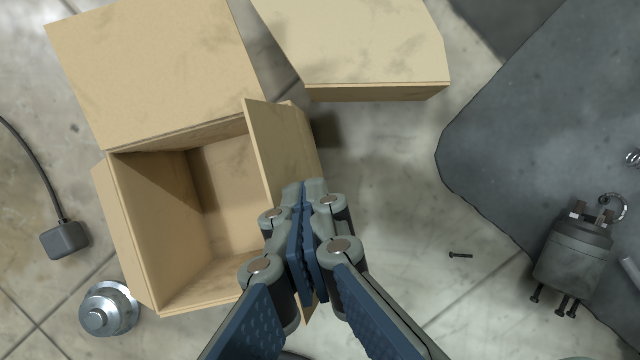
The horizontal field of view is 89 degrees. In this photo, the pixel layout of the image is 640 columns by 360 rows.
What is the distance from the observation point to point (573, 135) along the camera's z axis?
33.2cm

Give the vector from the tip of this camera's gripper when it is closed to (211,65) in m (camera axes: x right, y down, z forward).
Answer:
(-0.068, -0.095, 0.052)

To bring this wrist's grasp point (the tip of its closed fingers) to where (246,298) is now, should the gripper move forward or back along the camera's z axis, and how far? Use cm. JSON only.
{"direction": "back", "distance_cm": 7.3}

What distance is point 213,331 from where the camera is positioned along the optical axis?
0.384 m

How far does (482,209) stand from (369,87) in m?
0.185

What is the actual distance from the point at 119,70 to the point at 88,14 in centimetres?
3.8

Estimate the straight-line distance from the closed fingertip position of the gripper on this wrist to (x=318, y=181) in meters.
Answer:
0.018

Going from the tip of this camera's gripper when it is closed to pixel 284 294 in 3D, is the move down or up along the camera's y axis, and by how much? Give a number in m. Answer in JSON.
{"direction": "down", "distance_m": 0.021}

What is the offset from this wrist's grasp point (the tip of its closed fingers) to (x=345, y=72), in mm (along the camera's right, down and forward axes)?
(28, -109, 108)

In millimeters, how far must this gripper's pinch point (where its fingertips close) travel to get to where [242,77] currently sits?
114

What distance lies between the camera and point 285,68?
1.136 ft

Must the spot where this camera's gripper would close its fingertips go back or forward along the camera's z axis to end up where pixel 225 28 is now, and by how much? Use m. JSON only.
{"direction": "forward", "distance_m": 0.045}

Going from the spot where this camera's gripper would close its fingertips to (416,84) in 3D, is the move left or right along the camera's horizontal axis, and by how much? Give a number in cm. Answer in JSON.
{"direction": "right", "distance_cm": 8.6}

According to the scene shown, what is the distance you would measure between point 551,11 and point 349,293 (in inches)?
15.01

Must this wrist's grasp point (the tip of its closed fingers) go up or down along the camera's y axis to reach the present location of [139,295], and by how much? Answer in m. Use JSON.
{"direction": "down", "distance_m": 0.082}

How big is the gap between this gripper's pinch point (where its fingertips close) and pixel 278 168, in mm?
33

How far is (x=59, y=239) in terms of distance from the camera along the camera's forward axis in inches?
13.87

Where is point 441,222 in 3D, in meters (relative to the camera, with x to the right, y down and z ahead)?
(0.132, 0.046, 0.354)

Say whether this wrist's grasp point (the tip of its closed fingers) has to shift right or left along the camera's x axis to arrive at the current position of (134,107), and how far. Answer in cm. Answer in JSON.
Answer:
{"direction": "left", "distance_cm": 12.6}

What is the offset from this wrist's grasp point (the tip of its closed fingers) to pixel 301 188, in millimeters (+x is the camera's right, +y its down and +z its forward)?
(-4, -13, 2)
